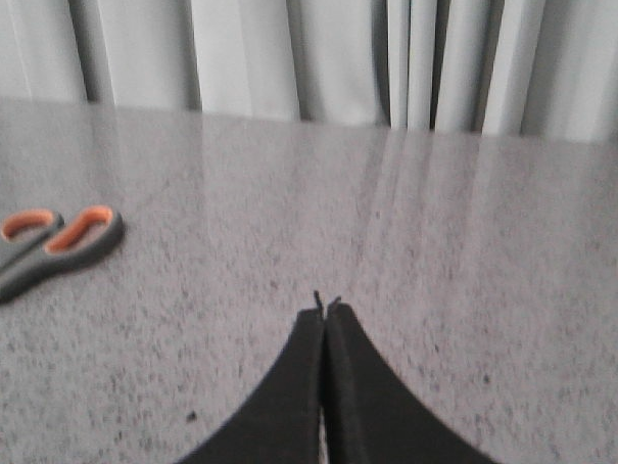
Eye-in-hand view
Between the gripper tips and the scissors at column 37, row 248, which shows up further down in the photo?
the gripper tips
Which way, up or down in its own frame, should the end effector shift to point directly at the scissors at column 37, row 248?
down
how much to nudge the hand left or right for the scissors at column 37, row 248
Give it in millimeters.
left: 172 mm
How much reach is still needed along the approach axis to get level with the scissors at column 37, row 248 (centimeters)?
17.7 cm
